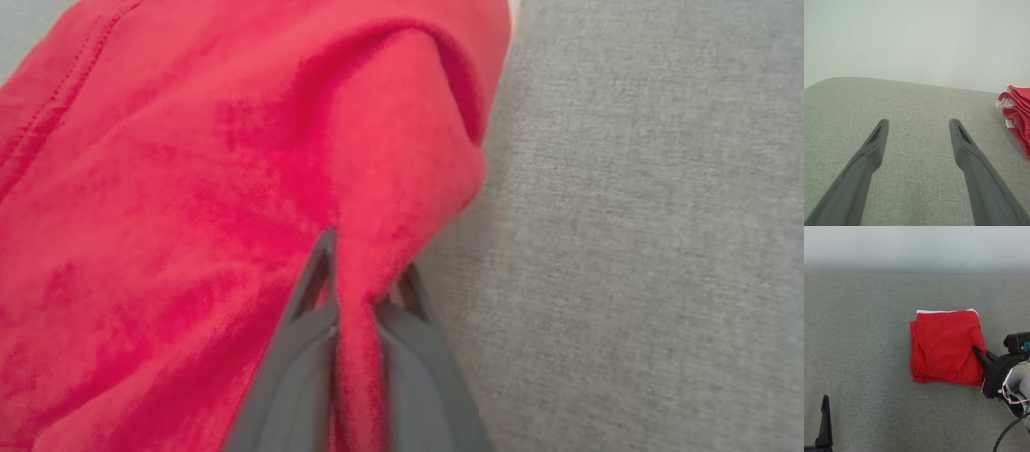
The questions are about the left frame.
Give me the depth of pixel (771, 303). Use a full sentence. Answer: The depth of pixel (771, 303) is 11.0 centimetres.
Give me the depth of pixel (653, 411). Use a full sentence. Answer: The depth of pixel (653, 411) is 10.3 centimetres.
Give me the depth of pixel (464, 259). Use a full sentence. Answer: The depth of pixel (464, 259) is 12.2 centimetres.
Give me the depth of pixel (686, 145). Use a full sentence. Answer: The depth of pixel (686, 145) is 13.0 centimetres.
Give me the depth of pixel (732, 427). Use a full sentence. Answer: The depth of pixel (732, 427) is 10.0 centimetres.
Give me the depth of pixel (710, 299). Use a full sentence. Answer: The depth of pixel (710, 299) is 11.1 centimetres.
